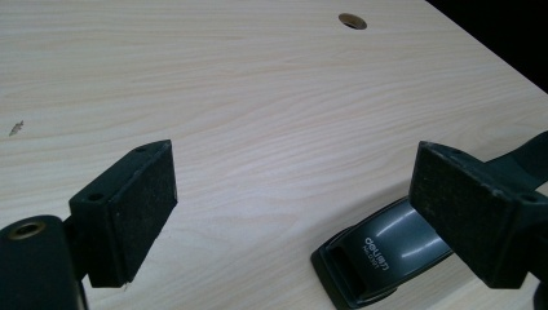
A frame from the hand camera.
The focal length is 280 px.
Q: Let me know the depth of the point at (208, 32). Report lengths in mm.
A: 350
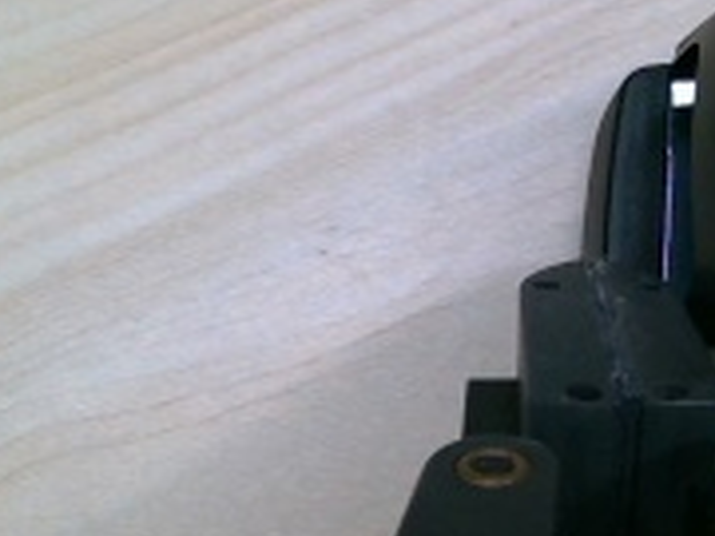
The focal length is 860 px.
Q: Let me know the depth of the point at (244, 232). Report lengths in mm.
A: 132
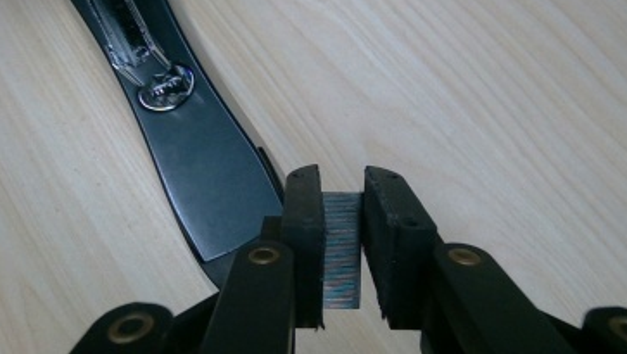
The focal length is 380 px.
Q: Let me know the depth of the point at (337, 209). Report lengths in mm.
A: 99
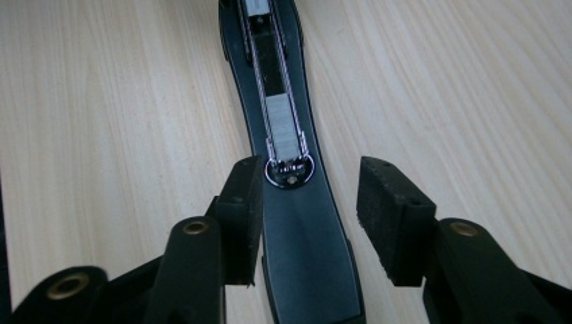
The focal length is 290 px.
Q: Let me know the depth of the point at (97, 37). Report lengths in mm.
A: 207
